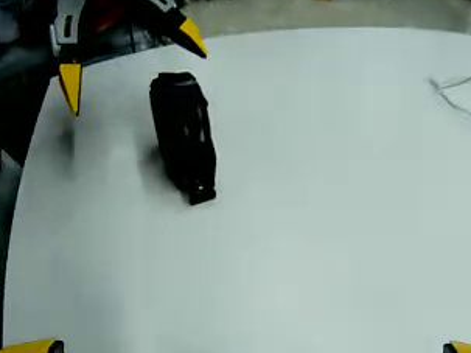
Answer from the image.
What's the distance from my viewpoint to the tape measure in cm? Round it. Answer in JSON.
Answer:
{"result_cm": 26}
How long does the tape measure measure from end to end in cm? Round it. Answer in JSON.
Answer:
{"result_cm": 11}
